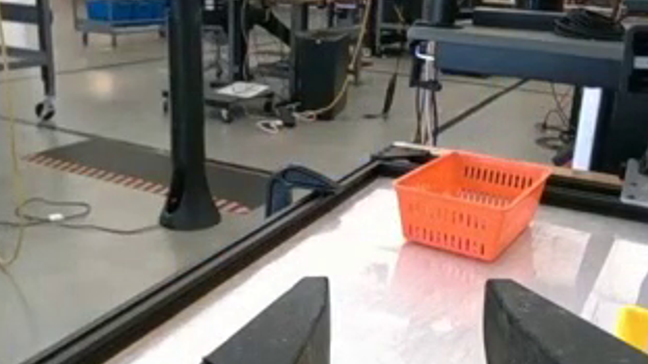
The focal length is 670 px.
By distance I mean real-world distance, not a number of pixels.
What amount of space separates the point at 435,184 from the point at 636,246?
0.669ft

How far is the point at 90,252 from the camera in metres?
2.705

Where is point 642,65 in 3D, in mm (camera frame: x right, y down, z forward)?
(272, -99, 564)

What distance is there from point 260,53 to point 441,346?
18.845ft

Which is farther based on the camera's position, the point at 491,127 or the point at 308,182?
the point at 491,127

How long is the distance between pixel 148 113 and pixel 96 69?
1.566 m

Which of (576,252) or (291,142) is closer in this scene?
(576,252)

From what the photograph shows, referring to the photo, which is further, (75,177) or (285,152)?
(285,152)

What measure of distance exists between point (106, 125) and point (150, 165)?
889mm

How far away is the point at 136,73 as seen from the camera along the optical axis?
6.083m

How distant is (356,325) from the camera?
48.0 cm

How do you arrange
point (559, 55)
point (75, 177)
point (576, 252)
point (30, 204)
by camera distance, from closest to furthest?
point (576, 252) < point (559, 55) < point (30, 204) < point (75, 177)

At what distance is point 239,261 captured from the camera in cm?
57.1

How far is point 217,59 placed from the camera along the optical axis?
18.100ft

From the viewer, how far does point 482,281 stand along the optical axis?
555 mm

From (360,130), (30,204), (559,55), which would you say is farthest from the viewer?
(360,130)

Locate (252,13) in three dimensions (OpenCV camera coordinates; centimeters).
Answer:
(-54.8, -129.7, 523.3)

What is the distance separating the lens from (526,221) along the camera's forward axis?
65.2 centimetres

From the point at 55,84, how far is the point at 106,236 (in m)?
3.115

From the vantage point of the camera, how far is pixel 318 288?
0.101 meters

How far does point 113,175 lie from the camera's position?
3620 mm

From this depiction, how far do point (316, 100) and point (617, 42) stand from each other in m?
4.280

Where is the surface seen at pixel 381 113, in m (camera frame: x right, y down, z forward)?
(0.451, -0.535, 5.271)
